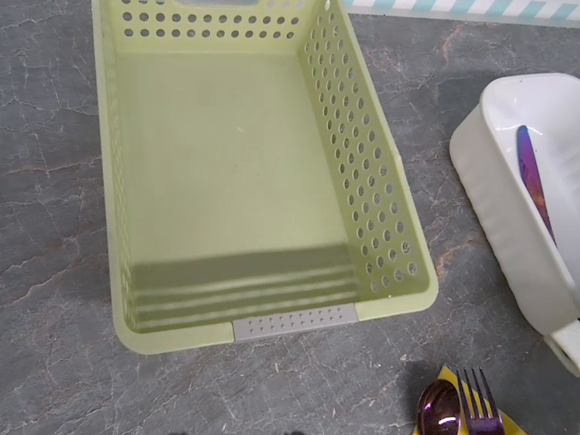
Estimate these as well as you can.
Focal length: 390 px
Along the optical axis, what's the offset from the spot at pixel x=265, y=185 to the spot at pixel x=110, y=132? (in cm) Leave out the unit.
-10.1

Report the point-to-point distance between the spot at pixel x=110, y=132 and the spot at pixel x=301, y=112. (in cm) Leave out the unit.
20.4

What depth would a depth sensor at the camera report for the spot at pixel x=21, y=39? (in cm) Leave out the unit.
33.9

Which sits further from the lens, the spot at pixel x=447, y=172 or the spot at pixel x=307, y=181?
spot at pixel x=447, y=172

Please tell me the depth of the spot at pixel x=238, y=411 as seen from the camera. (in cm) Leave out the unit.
27.6

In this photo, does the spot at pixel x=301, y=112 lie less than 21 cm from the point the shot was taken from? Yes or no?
No

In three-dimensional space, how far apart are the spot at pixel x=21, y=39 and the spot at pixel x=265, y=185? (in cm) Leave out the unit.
26.6

